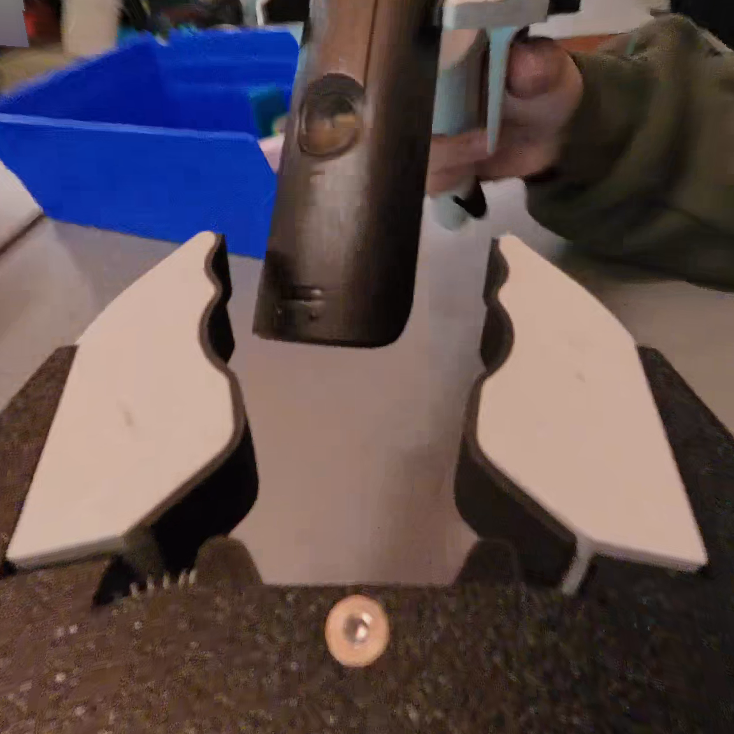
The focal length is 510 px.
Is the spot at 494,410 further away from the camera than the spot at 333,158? No
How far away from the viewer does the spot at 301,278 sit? I'd say 12.1 centimetres.
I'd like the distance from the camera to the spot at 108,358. Its depth is about 8.6 centimetres.
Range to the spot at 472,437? 7.6 centimetres from the camera.
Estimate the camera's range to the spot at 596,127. It's 24.3 centimetres away.
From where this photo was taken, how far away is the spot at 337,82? Around 11.9 centimetres.
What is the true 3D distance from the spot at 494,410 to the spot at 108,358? The distance is about 6.3 centimetres.
